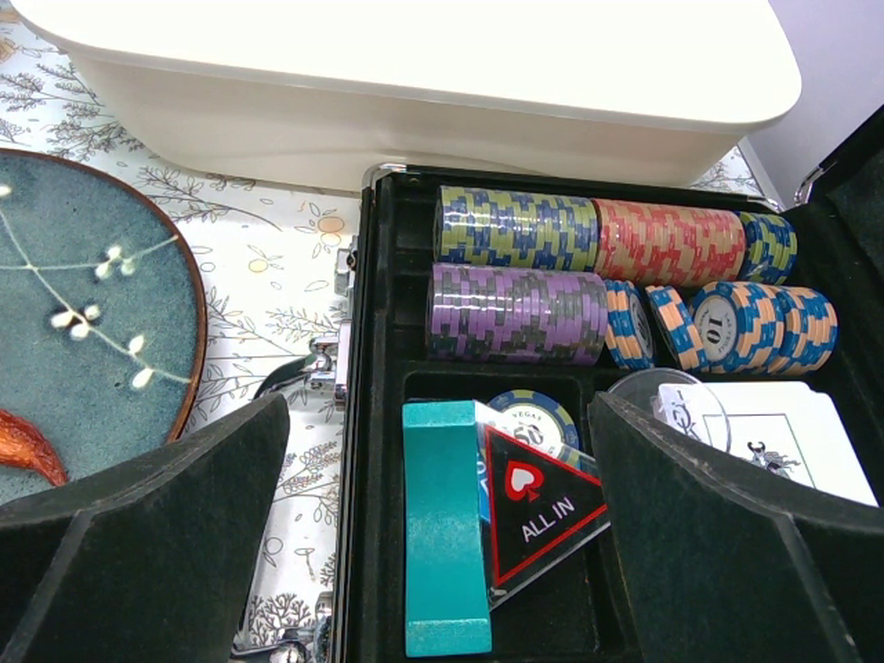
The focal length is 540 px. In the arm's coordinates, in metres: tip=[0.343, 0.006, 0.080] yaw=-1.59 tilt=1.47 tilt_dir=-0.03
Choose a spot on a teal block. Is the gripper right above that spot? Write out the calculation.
Teal block: pixel (446, 600)
Going straight down, the gripper lands at: (424, 457)
Offset right in the picture: about 0.008 m
Offset up in the picture: about -0.043 m
Picture right, in the arm's axes = (cos(yaw), sin(yaw)) = (cos(-1.59), sin(-1.59)) = (-0.019, -1.000)
Picture up, in the arm's axes = (-sin(yaw), cos(yaw)) = (1.000, -0.019)
Move = offset right * picture right + offset up * picture up = 0.008 * (-0.019, -1.000) + (-0.043) * (1.000, -0.019) = (-0.043, -0.007) m
New position = tip + move = (0.343, 0.006) + (-0.043, -0.007) = (0.300, -0.001) m
Length of the move = sqrt((-0.043)^2 + (-0.007)^2) = 0.044 m
Lined up (within 0.02 m)? 0.044 >= 0.02, so no
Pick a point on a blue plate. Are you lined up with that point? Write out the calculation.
Blue plate: pixel (102, 304)
Going straight down, the gripper lands at: (424, 457)
Offset right in the picture: about -0.129 m
Offset up in the picture: about 0.063 m
Picture right, in the arm's axes = (cos(yaw), sin(yaw)) = (cos(-1.59), sin(-1.59)) = (-0.019, -1.000)
Picture up, in the arm's axes = (-sin(yaw), cos(yaw)) = (1.000, -0.019)
Move = offset right * picture right + offset up * picture up = -0.129 * (-0.019, -1.000) + 0.063 * (1.000, -0.019) = (0.065, 0.128) m
New position = tip + move = (0.343, 0.006) + (0.065, 0.128) = (0.408, 0.134) m
Length of the move = sqrt(0.065^2 + 0.128^2) = 0.144 m
Lined up (within 0.02 m)? 0.144 >= 0.02, so no
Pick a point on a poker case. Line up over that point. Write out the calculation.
Poker case: pixel (572, 615)
Going straight down, the gripper lands at: (424, 457)
Offset right in the picture: about 0.054 m
Offset up in the picture: about -0.043 m
Picture right, in the arm's axes = (cos(yaw), sin(yaw)) = (cos(-1.59), sin(-1.59)) = (-0.019, -1.000)
Picture up, in the arm's axes = (-sin(yaw), cos(yaw)) = (1.000, -0.019)
Move = offset right * picture right + offset up * picture up = 0.054 * (-0.019, -1.000) + (-0.043) * (1.000, -0.019) = (-0.044, -0.053) m
New position = tip + move = (0.343, 0.006) + (-0.044, -0.053) = (0.299, -0.047) m
Length of the move = sqrt((-0.044)^2 + (-0.053)^2) = 0.069 m
Lined up already (within 0.02 m)? 0.069 >= 0.02, so no
